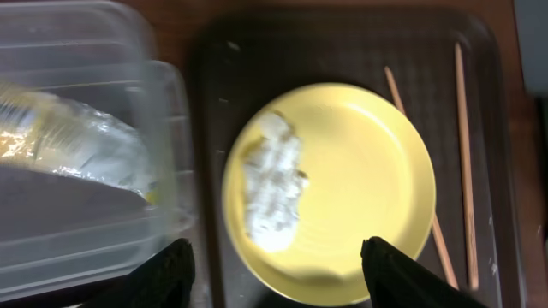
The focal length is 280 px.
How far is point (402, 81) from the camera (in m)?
0.262
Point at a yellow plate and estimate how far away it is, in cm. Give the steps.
Position in the image: (368, 198)
Edge pixels: (244, 262), (410, 123)
Span in the image = sqrt((410 - 244)^2 + (262 - 123)^2) = 217 px
Physical span: about 18.4 cm
Distance from the camera = focal length * physical span / span in the image = 280 * 18.4 / 217 = 23.7 cm
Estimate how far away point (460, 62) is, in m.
0.270
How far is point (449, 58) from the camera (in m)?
0.270
